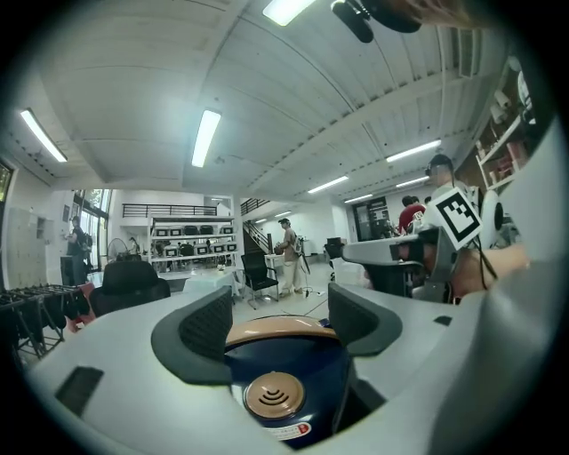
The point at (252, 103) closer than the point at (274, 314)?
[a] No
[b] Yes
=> b
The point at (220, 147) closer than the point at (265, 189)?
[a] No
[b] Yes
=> b
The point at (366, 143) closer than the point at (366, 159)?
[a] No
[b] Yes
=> b
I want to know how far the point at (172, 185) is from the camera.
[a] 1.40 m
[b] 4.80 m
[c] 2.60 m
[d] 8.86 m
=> c
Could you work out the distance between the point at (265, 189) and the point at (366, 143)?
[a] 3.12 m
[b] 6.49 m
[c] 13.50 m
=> a
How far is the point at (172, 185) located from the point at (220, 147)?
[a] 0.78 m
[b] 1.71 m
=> b
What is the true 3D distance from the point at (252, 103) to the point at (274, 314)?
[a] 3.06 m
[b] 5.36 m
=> a
